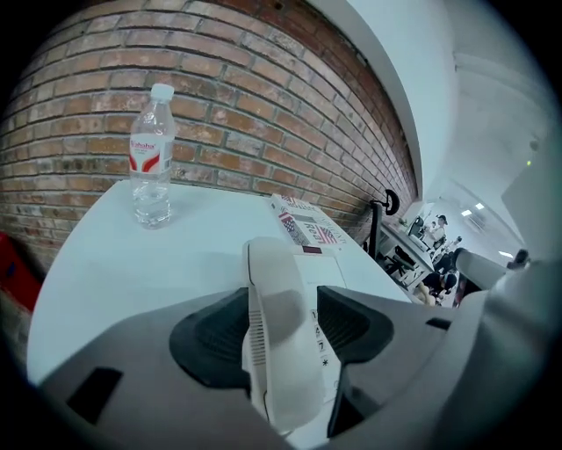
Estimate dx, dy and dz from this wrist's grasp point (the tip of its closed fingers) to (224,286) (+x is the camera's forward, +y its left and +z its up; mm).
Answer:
(69, 94, -39)

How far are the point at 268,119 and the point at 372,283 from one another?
577 mm

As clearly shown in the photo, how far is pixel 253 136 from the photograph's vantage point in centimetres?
35.5

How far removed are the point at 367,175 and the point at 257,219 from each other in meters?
0.762

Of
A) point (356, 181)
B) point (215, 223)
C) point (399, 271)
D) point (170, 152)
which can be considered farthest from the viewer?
point (399, 271)

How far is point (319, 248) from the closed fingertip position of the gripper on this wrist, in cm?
12.0

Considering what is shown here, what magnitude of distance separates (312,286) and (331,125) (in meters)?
0.558

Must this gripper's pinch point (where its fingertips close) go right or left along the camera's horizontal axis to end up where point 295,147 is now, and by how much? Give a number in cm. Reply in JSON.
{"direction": "right", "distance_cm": 3.9}

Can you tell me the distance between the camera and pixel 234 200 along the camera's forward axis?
389 millimetres

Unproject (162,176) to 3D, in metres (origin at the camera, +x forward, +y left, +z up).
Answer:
(0.155, 0.182, 0.074)

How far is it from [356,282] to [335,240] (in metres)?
0.128

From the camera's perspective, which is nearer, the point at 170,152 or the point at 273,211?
the point at 170,152

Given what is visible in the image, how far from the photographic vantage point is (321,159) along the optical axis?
51.4 centimetres

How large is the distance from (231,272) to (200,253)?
6.2cm

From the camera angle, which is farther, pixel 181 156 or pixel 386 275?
pixel 386 275

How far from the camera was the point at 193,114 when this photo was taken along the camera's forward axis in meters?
0.246

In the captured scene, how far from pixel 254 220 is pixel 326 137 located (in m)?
0.429

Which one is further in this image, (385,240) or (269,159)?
(385,240)

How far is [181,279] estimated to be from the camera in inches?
6.06

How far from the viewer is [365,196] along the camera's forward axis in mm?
867

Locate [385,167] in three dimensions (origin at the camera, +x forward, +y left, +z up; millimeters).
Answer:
(760, -727, 406)

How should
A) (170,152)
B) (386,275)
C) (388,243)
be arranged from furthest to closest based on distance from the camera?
1. (388,243)
2. (386,275)
3. (170,152)

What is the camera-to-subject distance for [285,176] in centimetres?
49.5

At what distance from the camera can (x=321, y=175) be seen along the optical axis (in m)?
0.569

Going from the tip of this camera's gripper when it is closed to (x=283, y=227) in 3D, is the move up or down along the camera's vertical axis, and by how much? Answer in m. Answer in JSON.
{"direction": "up", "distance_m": 0.046}

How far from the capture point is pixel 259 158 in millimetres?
408

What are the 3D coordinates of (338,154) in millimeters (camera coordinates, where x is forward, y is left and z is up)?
(532, -253, 318)
